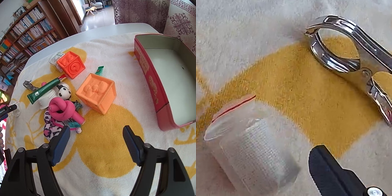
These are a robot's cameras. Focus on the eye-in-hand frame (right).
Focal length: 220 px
- real distance the metal clamp at (x=366, y=62) to the spot at pixel (x=244, y=9) (cm): 11
- camera range to the yellow-and-white towel at (x=222, y=4) (cm): 17
- lens-to-metal clamp at (x=366, y=62) distance (cm): 16
- d(the yellow-and-white towel at (x=222, y=4), the spot at pixel (x=340, y=159)) (cm): 16
